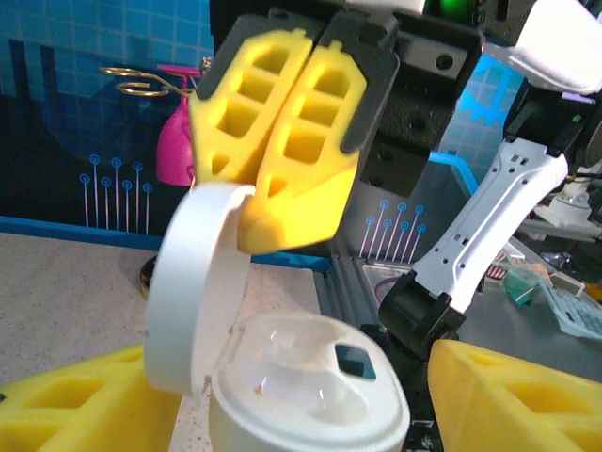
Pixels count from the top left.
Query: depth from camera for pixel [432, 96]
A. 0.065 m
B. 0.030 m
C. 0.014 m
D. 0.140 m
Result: D
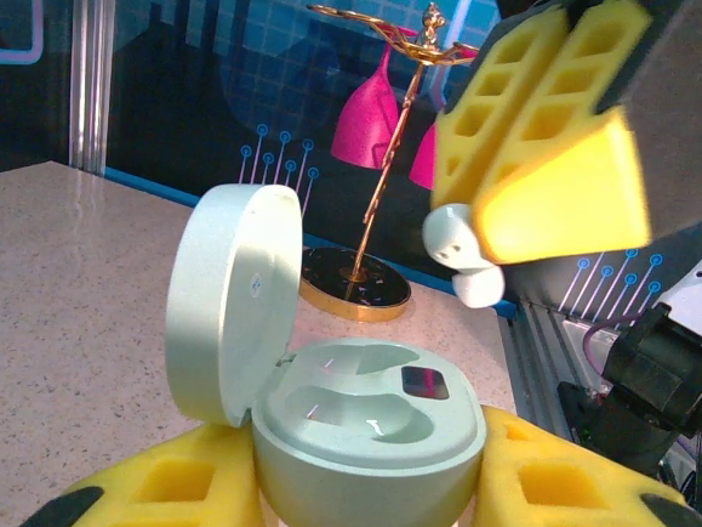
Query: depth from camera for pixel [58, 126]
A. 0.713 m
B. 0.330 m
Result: A
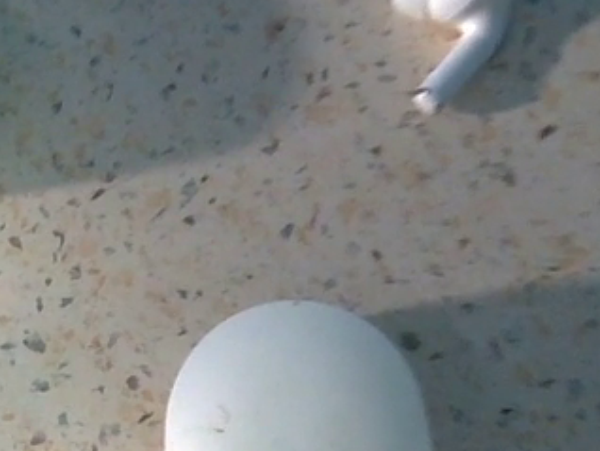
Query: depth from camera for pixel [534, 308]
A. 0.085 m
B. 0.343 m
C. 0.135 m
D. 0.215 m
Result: C
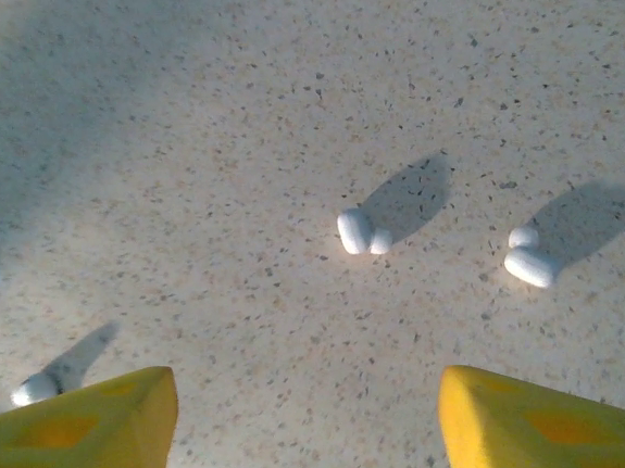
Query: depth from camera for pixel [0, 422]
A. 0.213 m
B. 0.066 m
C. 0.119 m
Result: B
